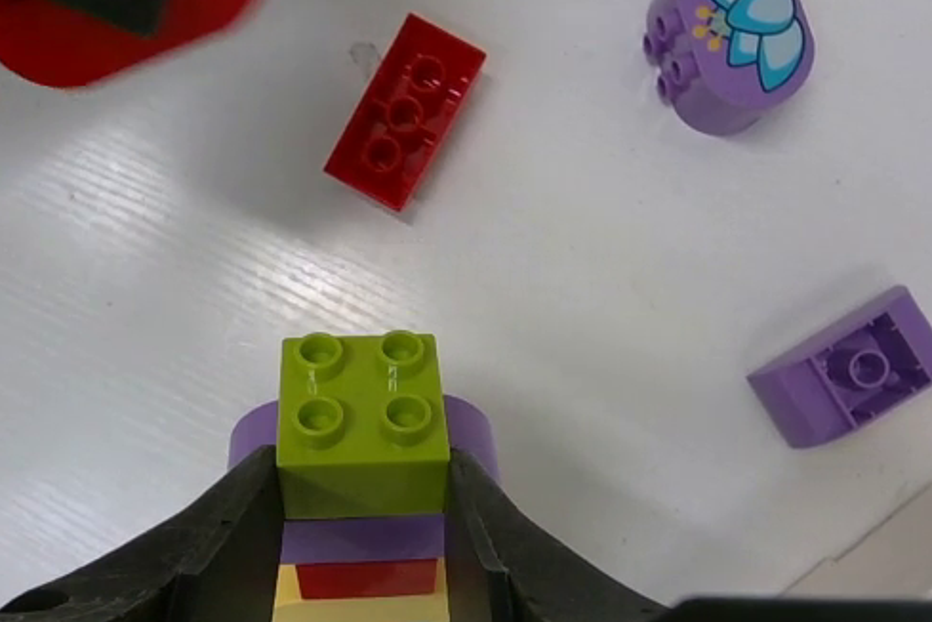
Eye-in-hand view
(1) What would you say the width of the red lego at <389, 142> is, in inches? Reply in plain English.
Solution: The true width of the red lego at <389, 142> is 1.2 in.
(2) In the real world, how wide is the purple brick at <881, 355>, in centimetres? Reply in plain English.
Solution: Width-wise, the purple brick at <881, 355> comes in at 3.4 cm.
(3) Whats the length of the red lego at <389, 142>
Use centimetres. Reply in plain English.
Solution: End to end, the red lego at <389, 142> spans about 6.3 cm.
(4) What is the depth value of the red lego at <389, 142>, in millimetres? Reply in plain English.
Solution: From the lens, the red lego at <389, 142> is about 265 mm away.
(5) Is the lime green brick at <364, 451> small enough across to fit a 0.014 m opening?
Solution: no
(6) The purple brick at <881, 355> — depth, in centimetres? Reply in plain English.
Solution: Measured from the camera, the purple brick at <881, 355> is 25.6 cm away.
